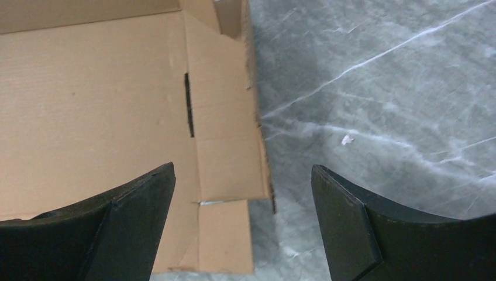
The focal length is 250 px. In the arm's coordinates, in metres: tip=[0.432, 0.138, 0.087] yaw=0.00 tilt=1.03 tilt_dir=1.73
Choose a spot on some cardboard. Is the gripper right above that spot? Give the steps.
Cardboard: pixel (128, 72)
Where the gripper would land: (268, 172)
Offset right in the image ≈ -0.145 m
Offset up in the image ≈ 0.102 m
Image right, in the arm's axes = (cos(yaw), sin(yaw)) = (cos(0.00), sin(0.00)) = (1.000, 0.000)
Image up, in the arm's axes = (-sin(yaw), cos(yaw)) = (0.000, 1.000)
Move = offset right · image right + offset up · image up = -0.145 · (1.000, 0.000) + 0.102 · (0.000, 1.000) = (-0.145, 0.102) m
New position = tip + move = (0.432, 0.138) + (-0.145, 0.102) = (0.287, 0.240) m
Distance to move = √((-0.145)² + 0.102²) = 0.177 m
Lined up (within 0.02 m)? 0.177 ≥ 0.02, so no
